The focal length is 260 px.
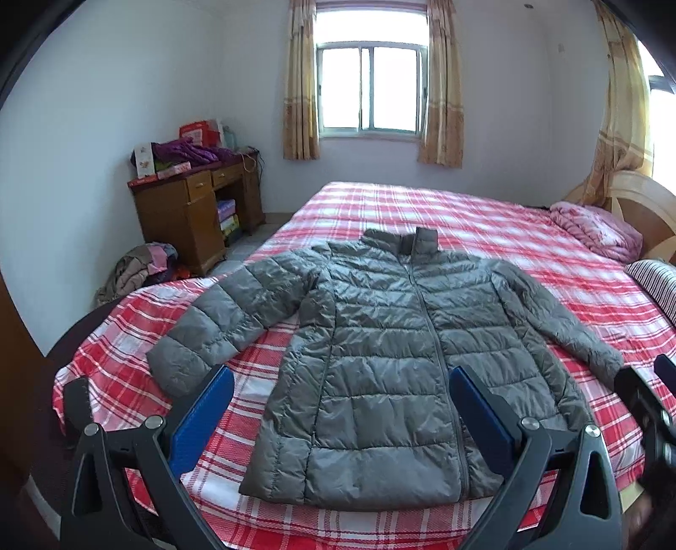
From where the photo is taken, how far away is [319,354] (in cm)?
37.8

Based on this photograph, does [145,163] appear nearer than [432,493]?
No

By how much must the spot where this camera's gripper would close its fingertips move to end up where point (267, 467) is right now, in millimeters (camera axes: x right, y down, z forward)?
(-81, 155, 105)

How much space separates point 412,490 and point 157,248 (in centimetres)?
187.4

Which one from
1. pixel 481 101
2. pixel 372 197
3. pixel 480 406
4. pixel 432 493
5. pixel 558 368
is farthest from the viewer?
pixel 481 101

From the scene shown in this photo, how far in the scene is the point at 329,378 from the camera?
1.129 feet

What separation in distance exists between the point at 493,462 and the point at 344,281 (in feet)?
1.54

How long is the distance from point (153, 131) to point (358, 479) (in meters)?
2.39

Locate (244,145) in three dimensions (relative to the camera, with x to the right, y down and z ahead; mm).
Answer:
(-948, -1449, 2149)

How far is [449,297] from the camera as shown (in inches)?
19.41

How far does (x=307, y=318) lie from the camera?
1.480ft

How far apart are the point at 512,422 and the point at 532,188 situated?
2785 millimetres

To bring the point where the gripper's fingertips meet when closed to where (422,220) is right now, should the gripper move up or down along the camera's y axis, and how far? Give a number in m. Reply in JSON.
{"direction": "up", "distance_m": 0.321}

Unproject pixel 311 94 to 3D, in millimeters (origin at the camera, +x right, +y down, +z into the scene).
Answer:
(-267, -1743, 1811)

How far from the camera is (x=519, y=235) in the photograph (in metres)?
0.90

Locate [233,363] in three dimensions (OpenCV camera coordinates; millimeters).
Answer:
(-173, 111, 389)

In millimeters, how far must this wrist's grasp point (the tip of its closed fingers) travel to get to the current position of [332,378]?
229

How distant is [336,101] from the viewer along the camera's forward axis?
6.402 feet

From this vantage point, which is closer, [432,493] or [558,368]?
[432,493]

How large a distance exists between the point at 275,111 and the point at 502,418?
2652mm

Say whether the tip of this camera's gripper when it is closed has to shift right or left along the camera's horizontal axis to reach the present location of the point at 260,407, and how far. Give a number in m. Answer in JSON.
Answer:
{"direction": "left", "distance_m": 0.112}

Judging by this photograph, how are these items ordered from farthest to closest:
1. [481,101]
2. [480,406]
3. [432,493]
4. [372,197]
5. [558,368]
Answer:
[481,101] → [372,197] → [558,368] → [432,493] → [480,406]

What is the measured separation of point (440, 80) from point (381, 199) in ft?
4.91

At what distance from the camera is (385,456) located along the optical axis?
25.9 cm

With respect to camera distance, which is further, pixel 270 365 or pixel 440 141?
pixel 440 141

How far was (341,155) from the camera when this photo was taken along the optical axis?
2.17m

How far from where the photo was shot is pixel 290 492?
0.22m
